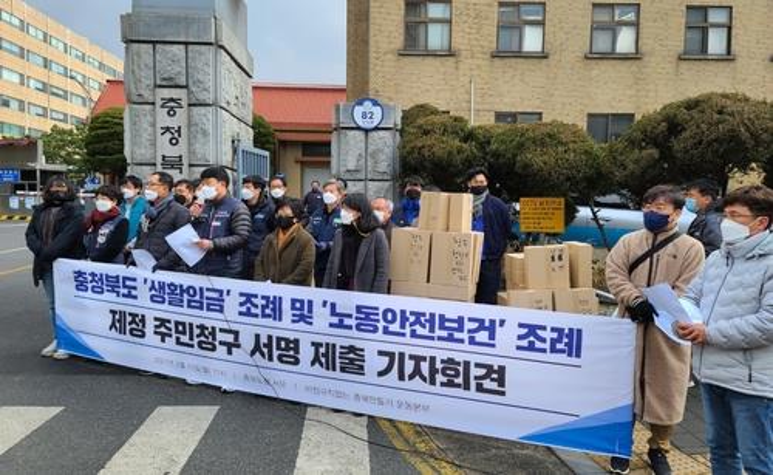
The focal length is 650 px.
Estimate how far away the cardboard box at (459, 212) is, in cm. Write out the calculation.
Opposite edges: (461, 193), (460, 232)
Actual size ~ 33.5 cm
Apparent size = sqrt((461 - 460)**2 + (232 - 193)**2) = 39 px
Distance from the camera = focal length * actual size / apparent size = 650 * 33.5 / 39 = 558.3 cm
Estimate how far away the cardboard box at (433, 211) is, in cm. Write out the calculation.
Opposite edges: (433, 191), (433, 231)
Actual size ~ 33.8 cm
Apparent size = 231 - 191 = 40 px
Distance from the camera = focal length * actual size / apparent size = 650 * 33.8 / 40 = 549.2 cm
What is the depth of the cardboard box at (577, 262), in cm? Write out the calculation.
Opposite edges: (578, 242), (578, 288)
Actual size ~ 38.7 cm
Apparent size = 288 - 242 = 46 px
Distance from the camera = focal length * actual size / apparent size = 650 * 38.7 / 46 = 546.8 cm
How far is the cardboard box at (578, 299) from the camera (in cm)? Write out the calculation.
Opposite edges: (553, 301), (598, 301)
Actual size ~ 37.4 cm
Apparent size = 598 - 553 = 45 px
Distance from the camera = focal length * actual size / apparent size = 650 * 37.4 / 45 = 540.2 cm
